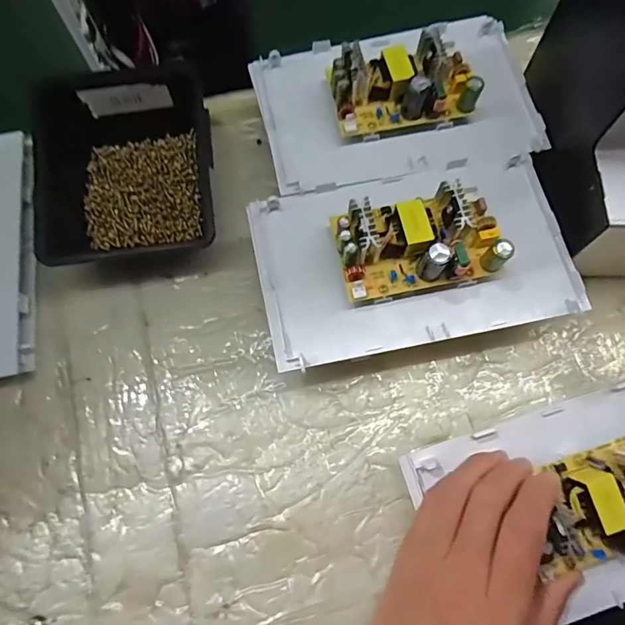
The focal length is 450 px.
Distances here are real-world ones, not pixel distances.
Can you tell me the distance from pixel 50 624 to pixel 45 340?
181mm

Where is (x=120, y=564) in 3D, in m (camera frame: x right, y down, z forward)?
(-0.120, 0.157, 0.282)

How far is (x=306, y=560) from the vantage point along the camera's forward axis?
277 millimetres

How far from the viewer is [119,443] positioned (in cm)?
30.3

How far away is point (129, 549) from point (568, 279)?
32.8 cm

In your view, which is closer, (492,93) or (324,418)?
(324,418)

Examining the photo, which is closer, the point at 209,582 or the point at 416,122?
the point at 209,582

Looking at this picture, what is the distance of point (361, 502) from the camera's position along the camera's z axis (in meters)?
0.288

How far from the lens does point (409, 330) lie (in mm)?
283

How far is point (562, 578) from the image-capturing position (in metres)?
0.256

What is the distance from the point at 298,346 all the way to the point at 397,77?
0.195m

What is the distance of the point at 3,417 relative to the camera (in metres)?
0.315

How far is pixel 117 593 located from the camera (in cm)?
27.7

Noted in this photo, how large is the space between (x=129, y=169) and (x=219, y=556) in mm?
290

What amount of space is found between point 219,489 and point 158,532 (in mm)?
45

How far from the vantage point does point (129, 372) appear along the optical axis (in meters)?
0.319

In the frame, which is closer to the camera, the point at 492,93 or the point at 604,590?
the point at 604,590

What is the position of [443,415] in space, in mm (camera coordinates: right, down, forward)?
(89, 69, 305)

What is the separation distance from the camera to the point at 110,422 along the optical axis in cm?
30.8

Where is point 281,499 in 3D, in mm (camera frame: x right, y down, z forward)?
(-20, 119, 289)

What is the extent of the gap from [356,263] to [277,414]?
0.116m
